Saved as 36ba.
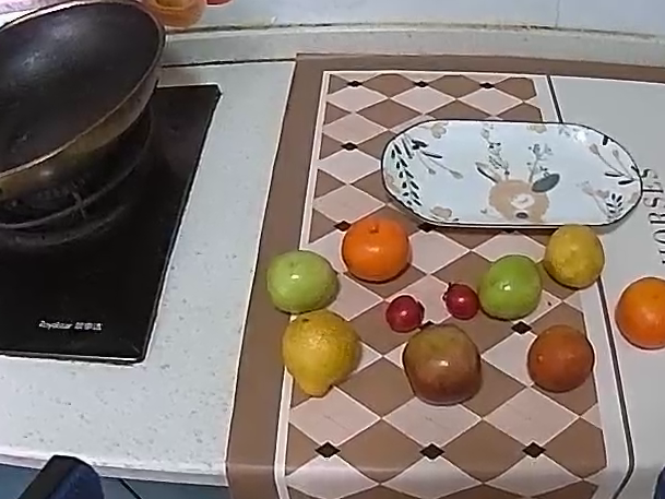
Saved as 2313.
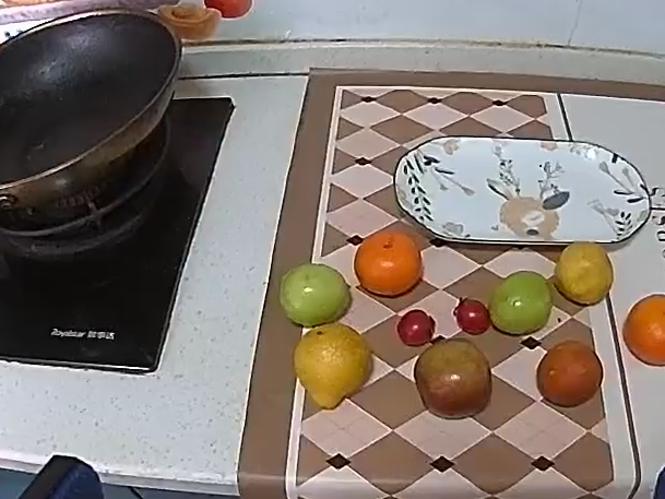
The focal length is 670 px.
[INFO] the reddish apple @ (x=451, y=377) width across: 61 mm
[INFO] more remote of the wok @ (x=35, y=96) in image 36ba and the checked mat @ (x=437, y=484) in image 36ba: the wok
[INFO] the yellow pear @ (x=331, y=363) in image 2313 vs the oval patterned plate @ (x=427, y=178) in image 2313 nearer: the yellow pear
